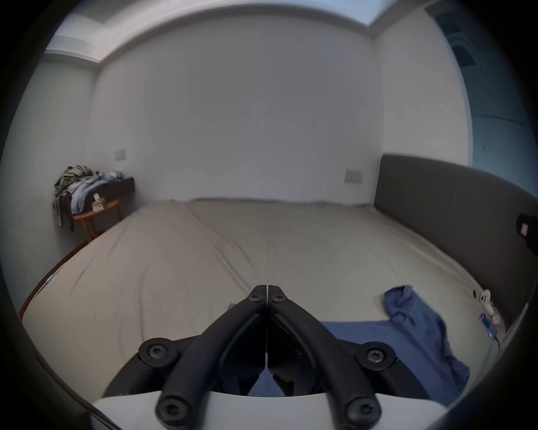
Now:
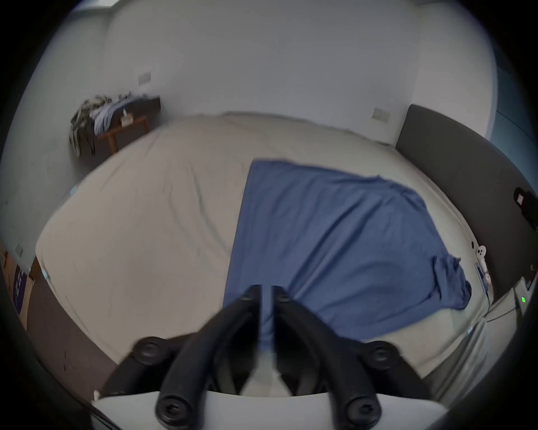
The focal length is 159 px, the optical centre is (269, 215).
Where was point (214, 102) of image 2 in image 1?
[183, 187]
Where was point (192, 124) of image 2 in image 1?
[158, 217]
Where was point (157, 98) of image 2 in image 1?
[131, 179]
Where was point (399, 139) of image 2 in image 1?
[376, 196]
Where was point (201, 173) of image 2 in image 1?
[147, 306]
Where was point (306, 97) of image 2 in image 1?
[273, 175]
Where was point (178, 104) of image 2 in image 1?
[150, 187]
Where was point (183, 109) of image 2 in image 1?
[155, 193]
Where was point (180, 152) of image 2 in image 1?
[135, 265]
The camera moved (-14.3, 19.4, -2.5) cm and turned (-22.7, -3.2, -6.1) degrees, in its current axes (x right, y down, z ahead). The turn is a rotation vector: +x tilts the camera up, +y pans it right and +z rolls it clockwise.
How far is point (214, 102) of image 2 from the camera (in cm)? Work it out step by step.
In image 1: (183, 187)
Lens distortion: too large to triangulate
Estimated depth ≈ 106.4 cm
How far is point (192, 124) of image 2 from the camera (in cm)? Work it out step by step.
In image 1: (158, 217)
Lens distortion: too large to triangulate
Estimated depth ≈ 86.2 cm
